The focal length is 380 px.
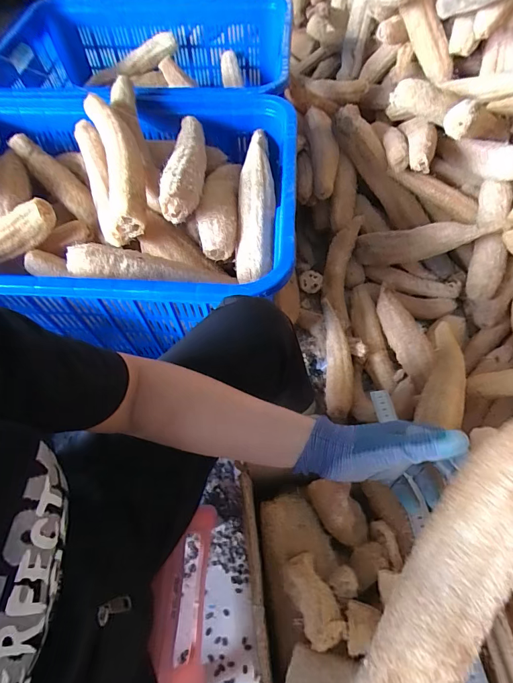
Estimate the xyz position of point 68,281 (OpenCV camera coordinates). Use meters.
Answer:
(-0.300, -0.096, 0.608)

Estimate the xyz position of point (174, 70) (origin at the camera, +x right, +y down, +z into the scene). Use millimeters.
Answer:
(-249, -823, 1157)

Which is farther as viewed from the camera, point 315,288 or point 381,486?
point 315,288

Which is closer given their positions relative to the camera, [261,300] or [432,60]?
[261,300]

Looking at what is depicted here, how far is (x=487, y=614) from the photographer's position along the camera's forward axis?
0.287 m

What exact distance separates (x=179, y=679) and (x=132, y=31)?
1.675 m

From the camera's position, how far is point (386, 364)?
0.905m

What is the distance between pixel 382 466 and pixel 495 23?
1152 millimetres

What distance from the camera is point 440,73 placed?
1059mm

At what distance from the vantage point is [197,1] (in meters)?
1.199

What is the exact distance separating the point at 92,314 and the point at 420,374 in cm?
66.6

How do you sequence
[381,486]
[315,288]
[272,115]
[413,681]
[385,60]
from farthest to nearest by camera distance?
[385,60], [315,288], [272,115], [381,486], [413,681]

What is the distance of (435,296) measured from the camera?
3.307 feet

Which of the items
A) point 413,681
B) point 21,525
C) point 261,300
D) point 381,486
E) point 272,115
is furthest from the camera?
point 272,115

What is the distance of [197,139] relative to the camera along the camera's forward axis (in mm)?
811

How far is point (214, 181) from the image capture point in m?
0.790

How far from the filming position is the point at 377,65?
1202 millimetres

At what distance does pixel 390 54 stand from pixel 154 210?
35.82 inches

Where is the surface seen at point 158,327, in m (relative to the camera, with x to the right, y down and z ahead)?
(-0.193, -0.027, 0.756)

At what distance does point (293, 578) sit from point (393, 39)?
4.405ft

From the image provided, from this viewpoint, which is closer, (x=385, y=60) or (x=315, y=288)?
(x=315, y=288)

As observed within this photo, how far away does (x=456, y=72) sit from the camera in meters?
1.072

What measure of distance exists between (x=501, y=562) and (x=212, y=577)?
60.3 centimetres
